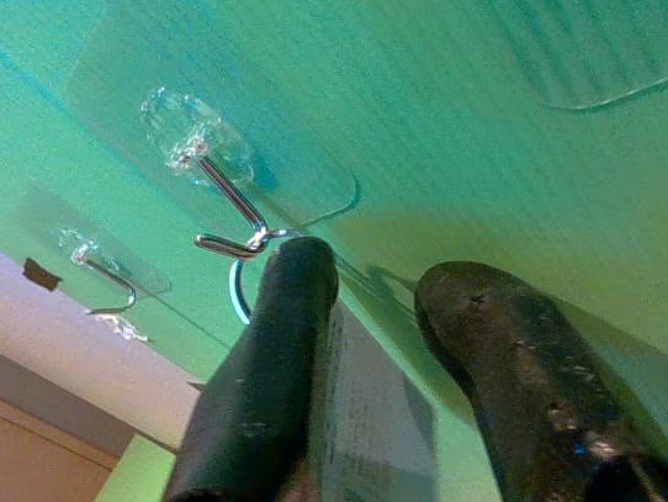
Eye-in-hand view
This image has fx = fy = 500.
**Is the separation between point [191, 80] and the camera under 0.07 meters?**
no

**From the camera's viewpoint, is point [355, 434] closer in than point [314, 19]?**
no

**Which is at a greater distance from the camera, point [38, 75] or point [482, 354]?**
point [38, 75]

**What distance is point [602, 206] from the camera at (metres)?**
0.073

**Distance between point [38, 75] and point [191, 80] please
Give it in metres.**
0.038

